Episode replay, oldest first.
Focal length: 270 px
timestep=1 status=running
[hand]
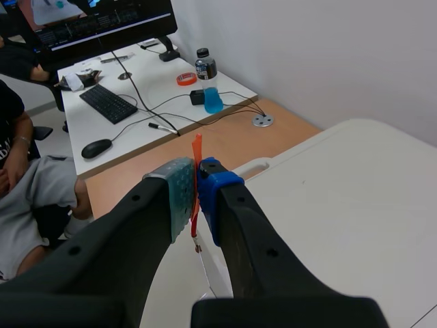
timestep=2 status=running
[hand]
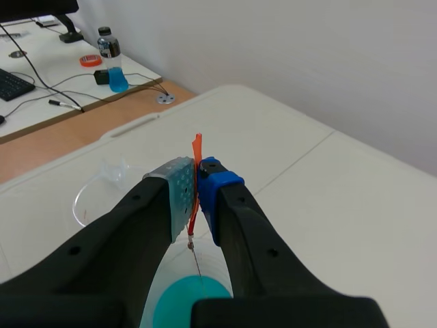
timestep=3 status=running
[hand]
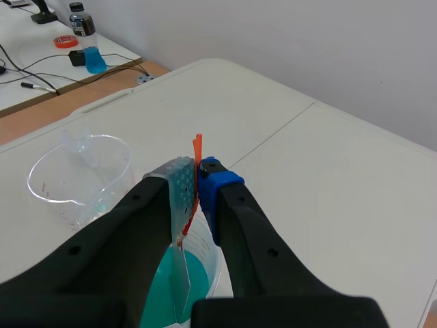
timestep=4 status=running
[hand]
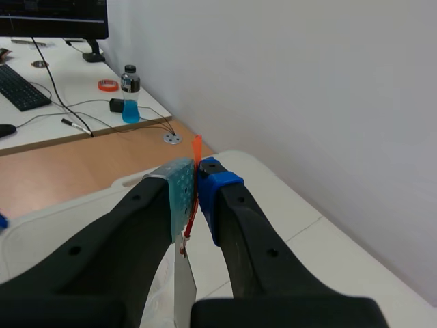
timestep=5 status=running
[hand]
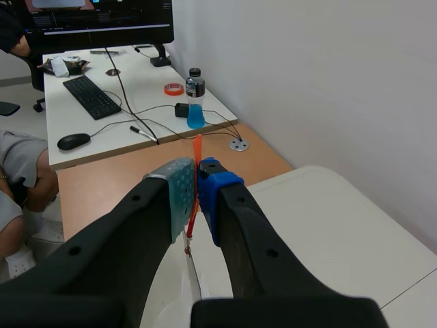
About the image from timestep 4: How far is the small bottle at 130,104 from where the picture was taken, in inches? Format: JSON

{"value_in": 41.0}

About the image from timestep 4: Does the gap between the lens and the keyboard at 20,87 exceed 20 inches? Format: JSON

{"value": true}

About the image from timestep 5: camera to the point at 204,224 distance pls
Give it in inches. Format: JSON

{"value_in": 18.0}

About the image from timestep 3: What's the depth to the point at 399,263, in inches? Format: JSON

{"value_in": 11.8}

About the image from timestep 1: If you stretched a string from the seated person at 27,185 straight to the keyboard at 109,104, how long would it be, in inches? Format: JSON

{"value_in": 17.7}

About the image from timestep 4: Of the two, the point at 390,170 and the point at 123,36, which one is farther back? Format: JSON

{"value": "point at 123,36"}

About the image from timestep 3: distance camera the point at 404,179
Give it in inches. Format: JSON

{"value_in": 15.1}

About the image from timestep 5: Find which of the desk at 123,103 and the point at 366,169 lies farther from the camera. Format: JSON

{"value": "desk at 123,103"}

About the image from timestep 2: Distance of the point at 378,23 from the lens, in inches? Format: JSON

{"value_in": 19.5}

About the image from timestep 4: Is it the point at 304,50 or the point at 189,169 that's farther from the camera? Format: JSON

{"value": "point at 304,50"}

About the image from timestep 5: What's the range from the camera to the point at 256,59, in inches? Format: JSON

{"value_in": 35.4}

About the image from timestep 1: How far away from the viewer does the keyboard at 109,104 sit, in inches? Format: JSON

{"value_in": 44.3}

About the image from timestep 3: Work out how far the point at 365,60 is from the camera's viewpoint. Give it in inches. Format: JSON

{"value_in": 21.0}

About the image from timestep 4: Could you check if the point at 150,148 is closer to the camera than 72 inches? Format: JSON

{"value": true}

